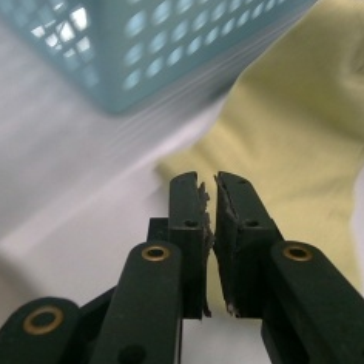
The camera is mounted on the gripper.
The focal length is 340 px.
viewer distance to the sock seen at x=309, y=128 (millimeters): 174
distance from camera to the surface at x=51, y=130 (millimeters): 168
the surface at x=320, y=164 depth (from camera) (millimeters): 174
sensor-to-surface at x=241, y=121 distance (millimeters): 176
the surface at x=201, y=33 observed depth (millimeters): 181
the surface at x=219, y=298 camera distance (millimeters): 129
